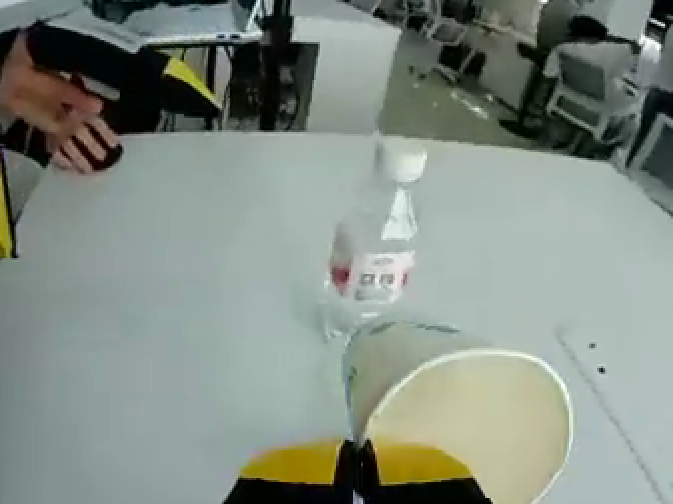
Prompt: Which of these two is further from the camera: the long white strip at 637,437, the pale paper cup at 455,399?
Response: the long white strip

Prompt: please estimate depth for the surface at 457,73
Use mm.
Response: 4261 millimeters

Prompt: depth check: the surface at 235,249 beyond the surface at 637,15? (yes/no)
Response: no

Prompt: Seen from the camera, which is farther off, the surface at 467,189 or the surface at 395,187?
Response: the surface at 467,189

